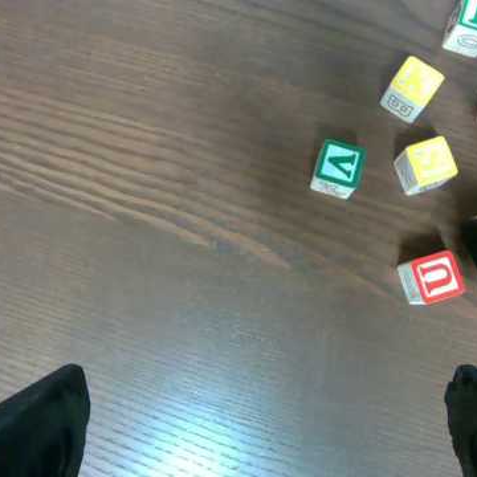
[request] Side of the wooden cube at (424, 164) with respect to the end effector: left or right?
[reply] Right.
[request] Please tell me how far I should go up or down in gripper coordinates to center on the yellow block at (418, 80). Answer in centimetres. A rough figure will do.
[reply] 4 centimetres up.
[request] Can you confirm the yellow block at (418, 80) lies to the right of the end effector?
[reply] Yes.
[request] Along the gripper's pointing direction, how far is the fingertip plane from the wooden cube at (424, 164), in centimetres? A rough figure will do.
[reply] 22 centimetres.
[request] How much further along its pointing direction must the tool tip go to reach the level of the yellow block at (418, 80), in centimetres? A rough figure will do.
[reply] 26 centimetres.
